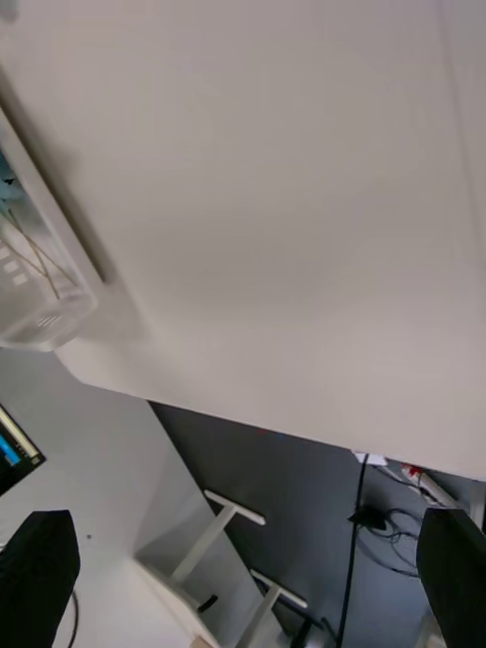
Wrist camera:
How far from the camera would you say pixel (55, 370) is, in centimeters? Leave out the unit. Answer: 226.4
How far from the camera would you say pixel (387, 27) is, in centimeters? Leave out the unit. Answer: 20.4
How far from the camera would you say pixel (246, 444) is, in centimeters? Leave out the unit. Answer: 221.6
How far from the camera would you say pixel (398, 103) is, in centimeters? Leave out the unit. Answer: 22.0
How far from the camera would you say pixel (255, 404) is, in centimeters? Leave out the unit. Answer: 49.7
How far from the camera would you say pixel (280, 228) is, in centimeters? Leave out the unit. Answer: 31.9
